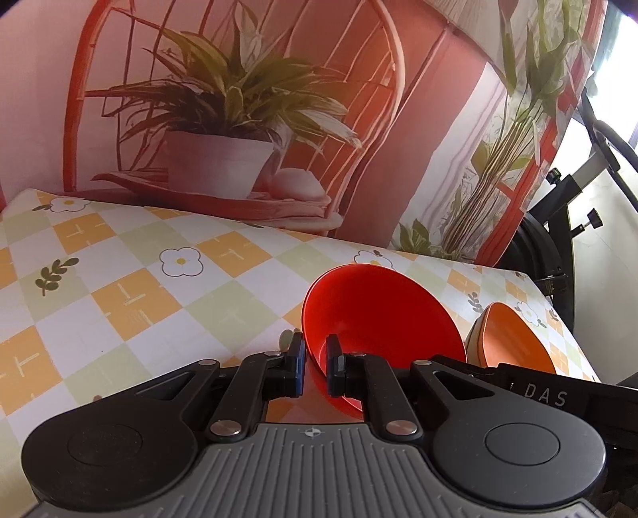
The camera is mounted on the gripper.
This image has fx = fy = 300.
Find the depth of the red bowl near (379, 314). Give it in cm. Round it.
22 cm

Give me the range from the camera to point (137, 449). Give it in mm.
46 mm

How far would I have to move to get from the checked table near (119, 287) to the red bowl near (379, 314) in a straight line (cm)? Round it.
21 cm

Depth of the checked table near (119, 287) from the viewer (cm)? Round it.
21 cm

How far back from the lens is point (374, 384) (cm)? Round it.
8 cm

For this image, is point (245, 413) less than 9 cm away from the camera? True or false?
True

